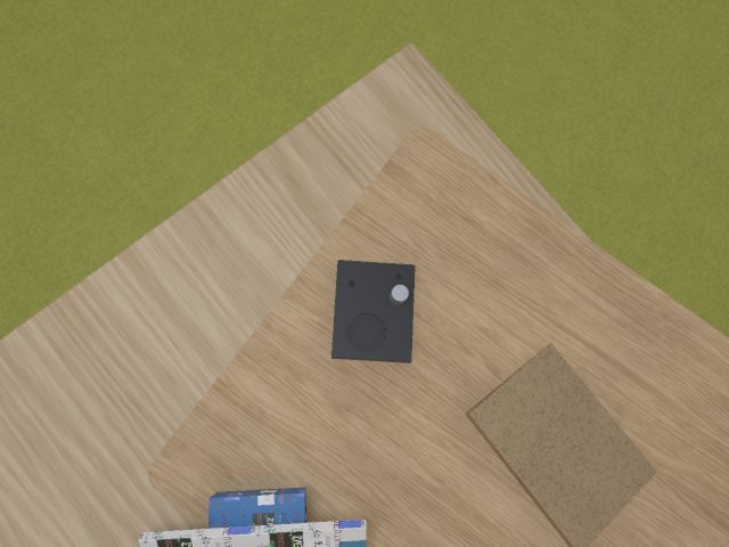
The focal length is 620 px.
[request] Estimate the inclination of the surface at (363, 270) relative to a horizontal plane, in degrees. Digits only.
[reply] 0
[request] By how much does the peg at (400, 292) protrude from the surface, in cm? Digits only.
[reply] 2.0
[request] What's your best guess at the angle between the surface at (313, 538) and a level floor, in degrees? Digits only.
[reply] 44
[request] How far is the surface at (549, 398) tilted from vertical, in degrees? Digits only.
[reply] 80
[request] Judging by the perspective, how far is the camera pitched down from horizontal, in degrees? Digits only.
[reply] 77
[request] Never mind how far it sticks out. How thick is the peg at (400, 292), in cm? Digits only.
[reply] 1.5
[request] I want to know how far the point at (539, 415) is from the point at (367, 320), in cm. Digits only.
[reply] 17.6
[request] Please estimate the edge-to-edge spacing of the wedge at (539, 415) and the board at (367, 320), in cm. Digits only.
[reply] 6.7
